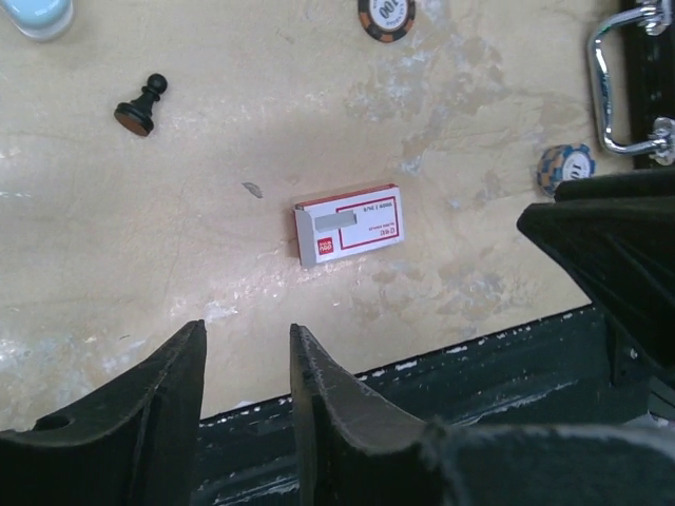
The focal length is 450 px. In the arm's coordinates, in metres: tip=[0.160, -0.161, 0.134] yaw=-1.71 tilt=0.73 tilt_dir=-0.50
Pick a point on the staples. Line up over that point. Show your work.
Staples: at (334, 219)
Going straight down, the gripper lands at: (190, 262)
Error right in the image ≈ 0.087 m
Error up in the image ≈ 0.024 m
Image right, in the arm's axes = (cos(yaw), sin(yaw)) = (cos(-1.71), sin(-1.71)) = (-0.139, -0.990)
Image up, in the arm's axes = (-sin(yaw), cos(yaw)) = (0.990, -0.139)
Move = error right × image right + error up × image up = 0.087 × (-0.139, -0.990) + 0.024 × (0.990, -0.139) = (0.012, -0.089) m
New position = tip + move = (0.160, -0.161) + (0.012, -0.089) = (0.172, -0.250) m
Distance to move = √(0.012² + (-0.089)²) = 0.090 m
Already lined up (within 0.02 m)? 0.090 ≥ 0.02, so no
